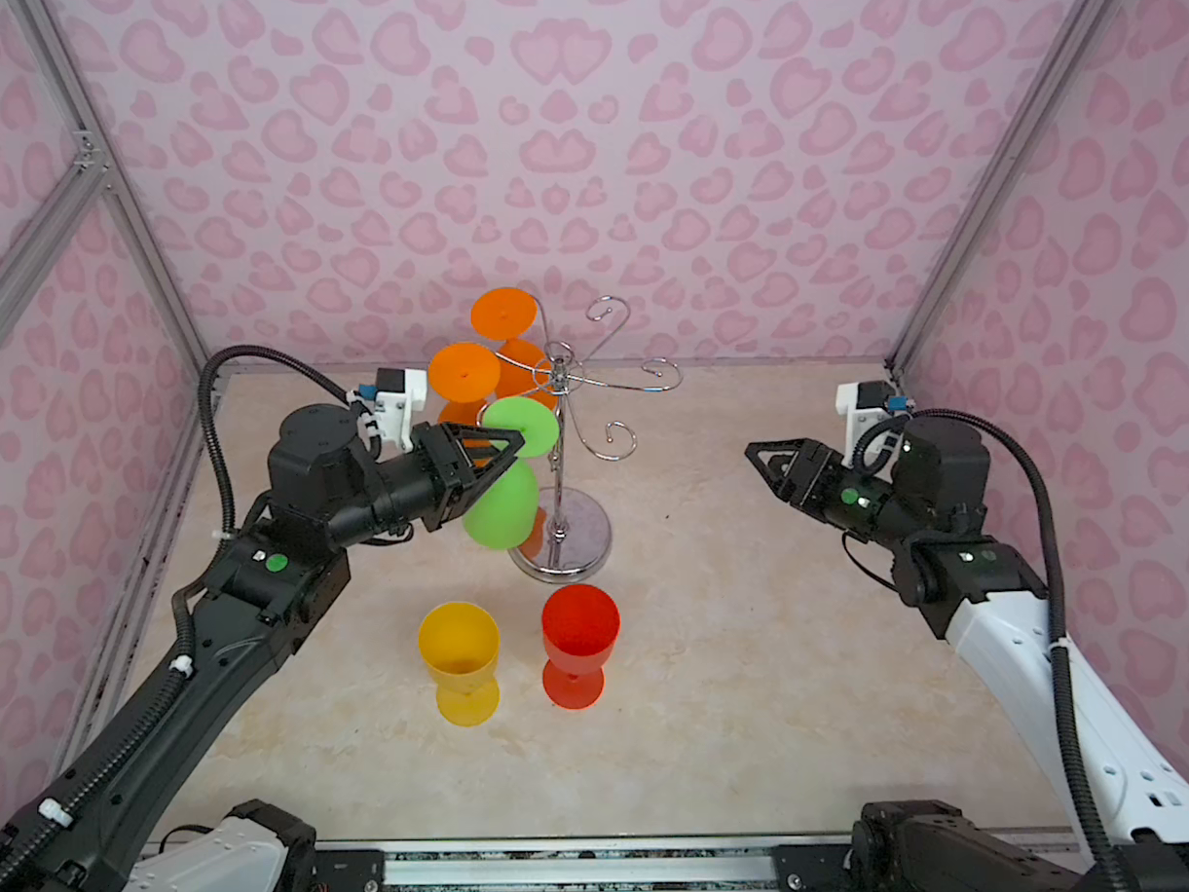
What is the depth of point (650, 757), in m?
0.83
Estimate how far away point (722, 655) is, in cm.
91.1
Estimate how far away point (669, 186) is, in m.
1.03
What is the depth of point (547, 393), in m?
0.77
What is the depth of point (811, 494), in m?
0.69
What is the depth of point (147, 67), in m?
0.89
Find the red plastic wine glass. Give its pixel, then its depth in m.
(579, 625), 0.764 m
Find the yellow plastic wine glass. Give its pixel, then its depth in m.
(460, 646), 0.796 m
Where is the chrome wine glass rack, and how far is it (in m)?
(564, 545), 1.014 m
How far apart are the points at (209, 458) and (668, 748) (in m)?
0.60
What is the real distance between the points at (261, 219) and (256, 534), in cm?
64.0
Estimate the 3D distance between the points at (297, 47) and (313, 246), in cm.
28.3
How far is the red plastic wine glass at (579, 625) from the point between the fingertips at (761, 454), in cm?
26.9
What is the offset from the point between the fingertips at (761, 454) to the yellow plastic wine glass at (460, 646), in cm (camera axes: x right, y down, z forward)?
-32.7, 21.0, 0.4
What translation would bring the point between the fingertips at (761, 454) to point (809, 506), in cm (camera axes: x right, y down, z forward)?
1.4, 4.7, -9.7
